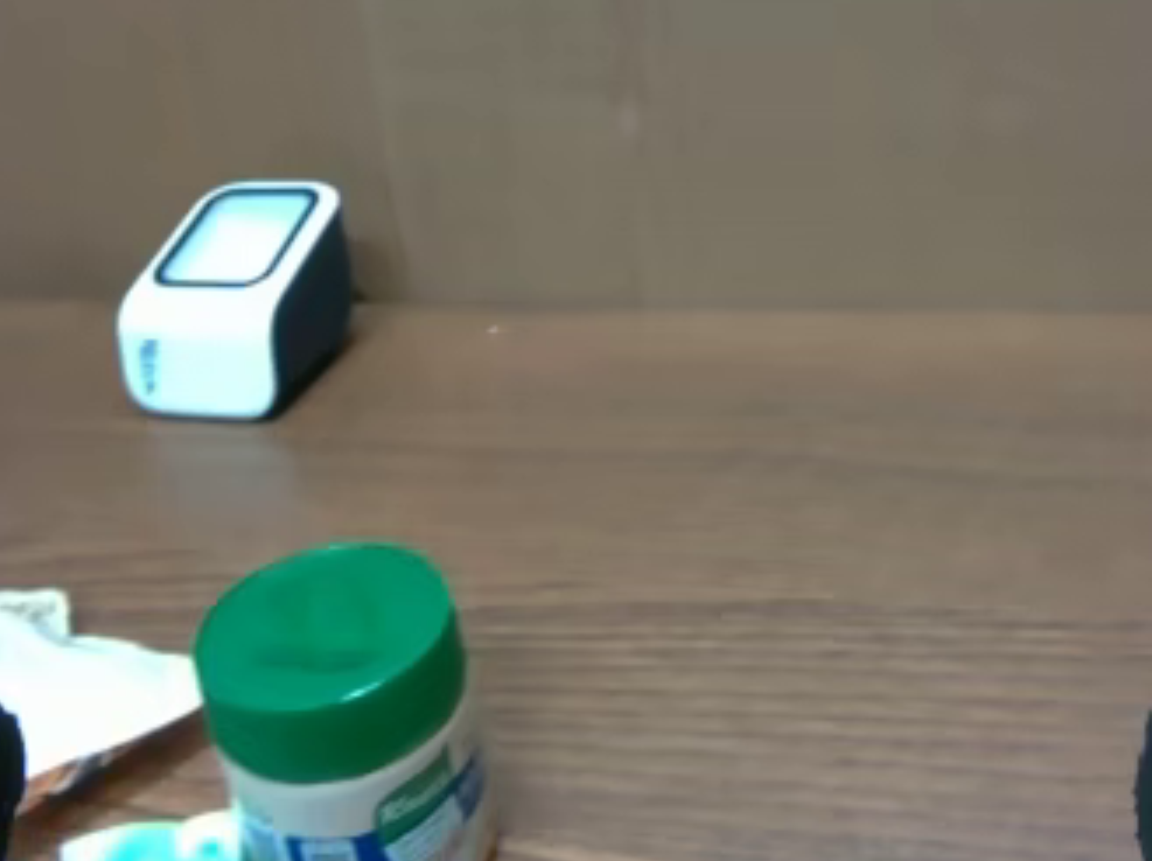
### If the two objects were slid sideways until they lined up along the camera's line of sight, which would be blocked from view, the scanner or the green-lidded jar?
the scanner

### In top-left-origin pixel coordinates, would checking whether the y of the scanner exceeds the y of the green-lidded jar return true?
no

